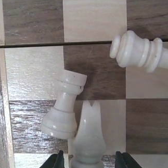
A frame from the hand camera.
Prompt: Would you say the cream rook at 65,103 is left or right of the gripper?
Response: left

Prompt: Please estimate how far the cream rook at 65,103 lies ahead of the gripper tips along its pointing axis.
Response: It's 11 millimeters.

